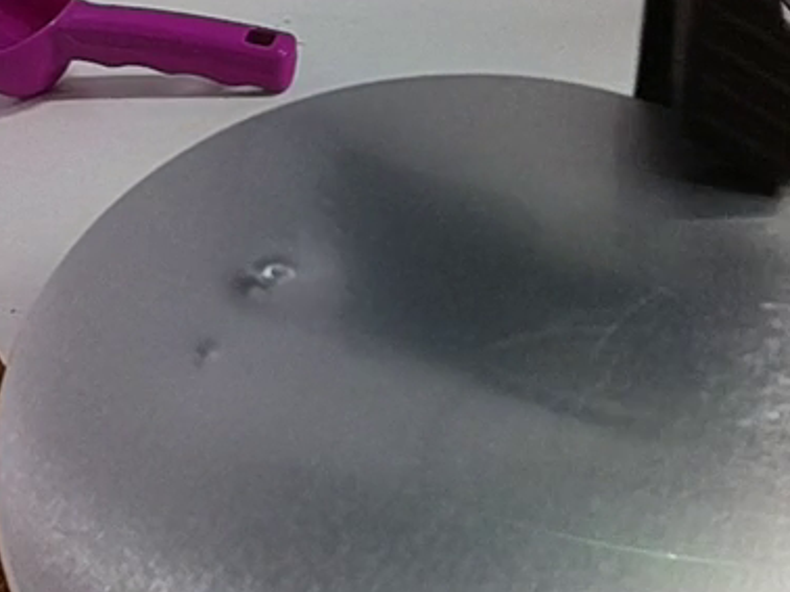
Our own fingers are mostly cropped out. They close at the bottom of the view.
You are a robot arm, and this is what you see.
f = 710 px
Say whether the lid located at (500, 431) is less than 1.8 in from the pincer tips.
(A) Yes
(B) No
(B) No
